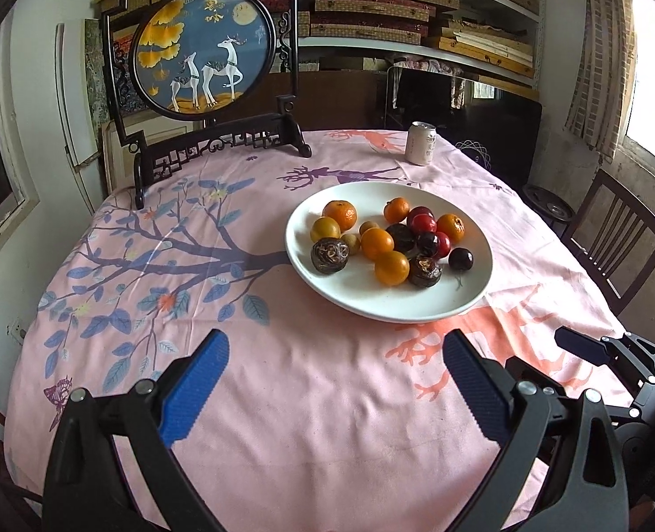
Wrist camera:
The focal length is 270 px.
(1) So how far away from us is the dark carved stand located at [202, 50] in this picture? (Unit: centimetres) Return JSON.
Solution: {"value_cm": 35.6}
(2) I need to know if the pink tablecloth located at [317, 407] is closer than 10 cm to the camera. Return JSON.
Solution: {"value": false}
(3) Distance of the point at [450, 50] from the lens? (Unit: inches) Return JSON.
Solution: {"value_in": 34.9}
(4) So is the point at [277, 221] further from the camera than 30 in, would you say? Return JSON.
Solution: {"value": false}
